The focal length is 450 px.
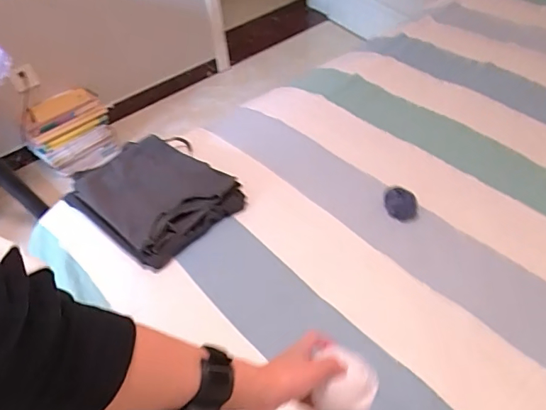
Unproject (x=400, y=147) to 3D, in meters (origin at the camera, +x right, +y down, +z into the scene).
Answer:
(0.299, -0.134, 1.069)

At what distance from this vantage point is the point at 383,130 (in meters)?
1.102

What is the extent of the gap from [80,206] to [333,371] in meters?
0.686

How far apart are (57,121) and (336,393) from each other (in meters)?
1.849

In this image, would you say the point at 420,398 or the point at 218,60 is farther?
the point at 218,60

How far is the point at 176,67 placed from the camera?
237.4 centimetres

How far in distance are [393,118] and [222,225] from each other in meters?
0.515

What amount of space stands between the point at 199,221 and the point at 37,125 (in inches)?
54.75

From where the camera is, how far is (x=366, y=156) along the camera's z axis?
3.433 feet

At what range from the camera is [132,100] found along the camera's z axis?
230.8 centimetres

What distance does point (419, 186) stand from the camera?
3.353 feet

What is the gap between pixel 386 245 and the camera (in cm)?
95.2

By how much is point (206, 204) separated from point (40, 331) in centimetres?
62.1

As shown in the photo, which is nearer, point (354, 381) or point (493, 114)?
point (354, 381)

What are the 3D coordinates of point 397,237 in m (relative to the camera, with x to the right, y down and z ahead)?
(0.255, 0.068, 0.931)

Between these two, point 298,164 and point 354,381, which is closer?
point 354,381

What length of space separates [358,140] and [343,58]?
1.448ft

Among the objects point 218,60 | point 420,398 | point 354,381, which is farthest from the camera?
point 218,60

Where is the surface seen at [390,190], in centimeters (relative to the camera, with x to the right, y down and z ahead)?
(23.0, -2.9, 89.2)

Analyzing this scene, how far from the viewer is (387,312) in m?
0.804

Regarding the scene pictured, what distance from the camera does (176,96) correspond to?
8.194ft

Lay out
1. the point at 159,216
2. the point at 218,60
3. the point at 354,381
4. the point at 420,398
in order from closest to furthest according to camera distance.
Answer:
the point at 354,381
the point at 420,398
the point at 159,216
the point at 218,60

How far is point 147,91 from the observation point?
234.2 centimetres
